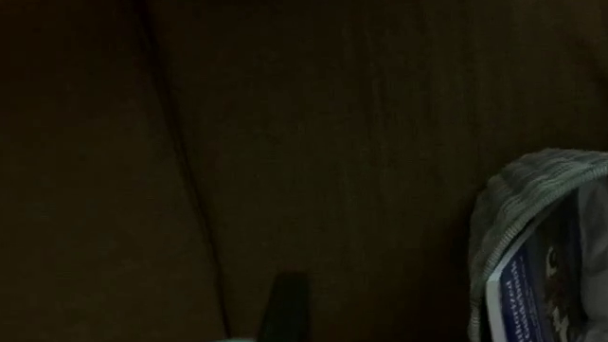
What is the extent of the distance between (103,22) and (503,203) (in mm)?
507

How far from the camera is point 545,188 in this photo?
1.929 ft

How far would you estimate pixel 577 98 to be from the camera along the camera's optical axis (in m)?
0.785

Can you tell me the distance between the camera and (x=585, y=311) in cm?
72.0

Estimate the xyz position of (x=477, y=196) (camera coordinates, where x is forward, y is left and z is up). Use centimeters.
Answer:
(81.4, -20.8, -3.0)

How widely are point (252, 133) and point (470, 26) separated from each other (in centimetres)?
28.1

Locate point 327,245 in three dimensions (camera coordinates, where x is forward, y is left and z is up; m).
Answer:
(0.855, -0.029, -0.093)

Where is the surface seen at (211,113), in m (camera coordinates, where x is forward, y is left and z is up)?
(0.849, 0.108, 0.068)

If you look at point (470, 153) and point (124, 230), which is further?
point (124, 230)

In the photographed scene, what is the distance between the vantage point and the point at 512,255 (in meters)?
0.577

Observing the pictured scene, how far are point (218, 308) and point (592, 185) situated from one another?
0.485 metres

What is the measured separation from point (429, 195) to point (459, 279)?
11.2cm

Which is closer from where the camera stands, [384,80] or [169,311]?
[384,80]

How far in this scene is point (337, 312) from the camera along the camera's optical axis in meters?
0.871

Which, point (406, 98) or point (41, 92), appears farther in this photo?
point (41, 92)

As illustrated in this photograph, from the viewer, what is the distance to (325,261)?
860 mm

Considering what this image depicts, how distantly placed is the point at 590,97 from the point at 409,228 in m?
0.259

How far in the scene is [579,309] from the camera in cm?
71.7

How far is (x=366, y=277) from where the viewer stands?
33.64 inches

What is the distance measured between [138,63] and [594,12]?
0.527m

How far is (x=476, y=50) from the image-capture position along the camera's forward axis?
2.582 ft
